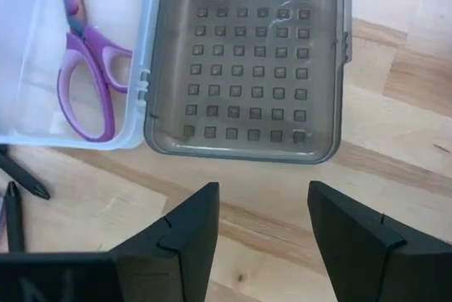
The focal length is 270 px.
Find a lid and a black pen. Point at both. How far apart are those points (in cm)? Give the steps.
Lid: at (242, 61), depth ≈ 21.9 cm
Black pen: at (23, 177), depth ≈ 21.9 cm
Difference in the image plane ≈ 20.0 cm
Depth difference = 21.9 − 21.9 = 0.0 cm
Total distance = √(difference in the image plane² + depth difference²) = √(20.0² + 0.0²) = 20.0 cm
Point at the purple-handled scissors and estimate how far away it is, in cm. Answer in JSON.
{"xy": [91, 49], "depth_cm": 22.6}
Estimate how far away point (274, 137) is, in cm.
20.7
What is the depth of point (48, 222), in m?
0.218
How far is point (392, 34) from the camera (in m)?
0.221
